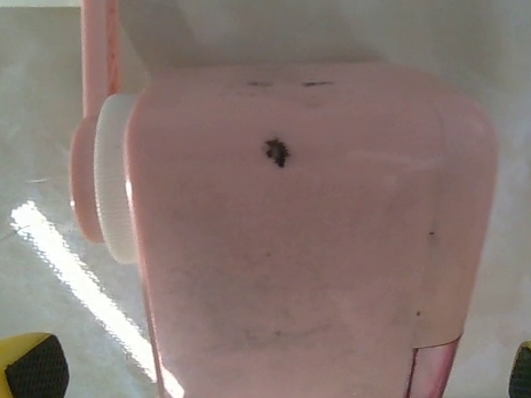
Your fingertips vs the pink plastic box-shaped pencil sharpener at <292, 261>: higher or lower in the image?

Lower.

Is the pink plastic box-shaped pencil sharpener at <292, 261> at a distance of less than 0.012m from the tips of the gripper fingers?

No.

